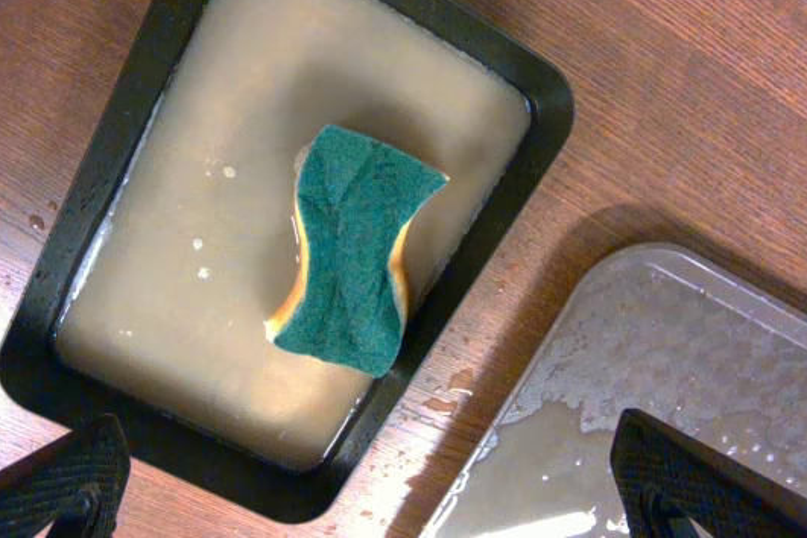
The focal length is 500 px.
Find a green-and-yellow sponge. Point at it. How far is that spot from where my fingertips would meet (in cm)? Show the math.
Where the fingertips would meet: pixel (369, 439), depth ≈ 9.5 cm
Green-and-yellow sponge: pixel (367, 186), depth ≈ 23.9 cm
Forward = object depth − fingertip depth = 23.9 − 9.5 = 14.4 cm
Right of the fingertips ≈ -0.3 cm
Down from the fingertips ≈ -7.2 cm
Total distance = √(forward² + right² + down²) = √(14.4² + (-0.3)² + (-7.2)²) = 16.1 cm
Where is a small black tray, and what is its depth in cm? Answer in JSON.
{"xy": [56, 392], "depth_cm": 26.6}
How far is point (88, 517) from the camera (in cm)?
8.3
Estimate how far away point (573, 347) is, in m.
0.295
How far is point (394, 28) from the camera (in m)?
0.250
